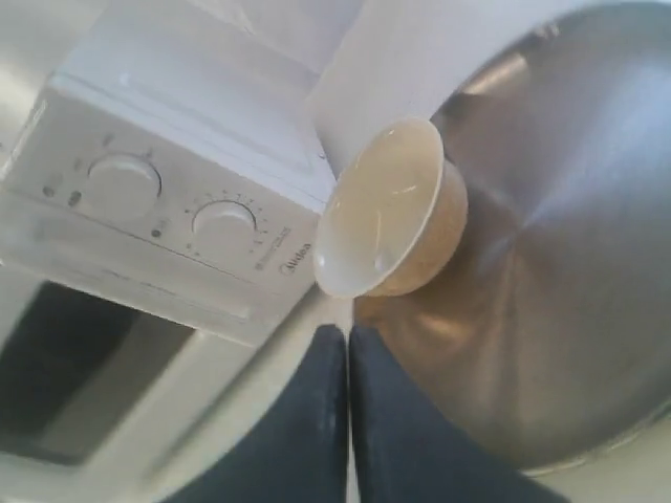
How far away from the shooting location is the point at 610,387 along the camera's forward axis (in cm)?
18.7

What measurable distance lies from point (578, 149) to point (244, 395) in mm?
331

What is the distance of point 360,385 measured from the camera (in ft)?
0.297

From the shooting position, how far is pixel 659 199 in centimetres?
20.5

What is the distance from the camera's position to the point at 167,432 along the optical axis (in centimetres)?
47.8

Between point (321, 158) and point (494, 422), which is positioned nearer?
point (494, 422)

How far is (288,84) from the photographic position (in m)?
0.747

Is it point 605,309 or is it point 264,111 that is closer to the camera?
point 605,309

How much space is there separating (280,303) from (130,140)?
17.6cm

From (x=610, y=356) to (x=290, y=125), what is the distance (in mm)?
442

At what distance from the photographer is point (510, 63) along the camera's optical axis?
0.315 meters

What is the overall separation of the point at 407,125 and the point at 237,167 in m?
0.130

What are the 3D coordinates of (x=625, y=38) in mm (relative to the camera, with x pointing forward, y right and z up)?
(244, 136, 90)

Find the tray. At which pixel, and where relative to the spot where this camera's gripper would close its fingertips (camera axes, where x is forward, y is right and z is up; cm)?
[556, 263], offset (11.4, 10.0, 1.7)

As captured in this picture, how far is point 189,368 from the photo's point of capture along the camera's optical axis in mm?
438

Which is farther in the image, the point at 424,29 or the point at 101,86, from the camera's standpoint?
the point at 424,29

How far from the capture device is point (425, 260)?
29.1 cm

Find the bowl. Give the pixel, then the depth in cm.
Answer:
(388, 210), 36.6 cm

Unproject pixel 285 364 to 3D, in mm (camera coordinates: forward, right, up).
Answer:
(425, -40, -110)
